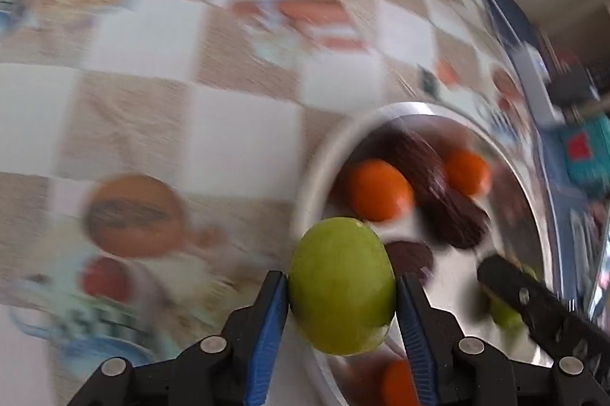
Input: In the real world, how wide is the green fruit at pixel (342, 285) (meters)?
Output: 0.035 meters
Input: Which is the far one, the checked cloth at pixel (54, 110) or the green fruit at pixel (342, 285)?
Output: the checked cloth
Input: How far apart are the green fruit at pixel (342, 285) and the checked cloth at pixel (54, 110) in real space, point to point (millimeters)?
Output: 161 millimeters
